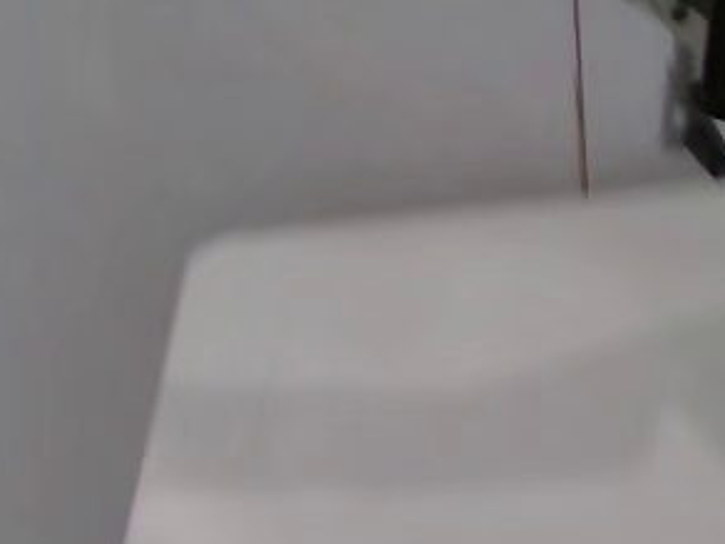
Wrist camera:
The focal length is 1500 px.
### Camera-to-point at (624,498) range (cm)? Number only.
48.4

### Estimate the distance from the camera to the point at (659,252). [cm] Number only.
64.8

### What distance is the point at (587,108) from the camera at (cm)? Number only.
74.5

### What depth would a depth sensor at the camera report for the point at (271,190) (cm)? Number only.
75.9

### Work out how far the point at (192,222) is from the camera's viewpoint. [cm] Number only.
76.5

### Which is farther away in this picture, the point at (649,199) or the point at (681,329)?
point at (649,199)

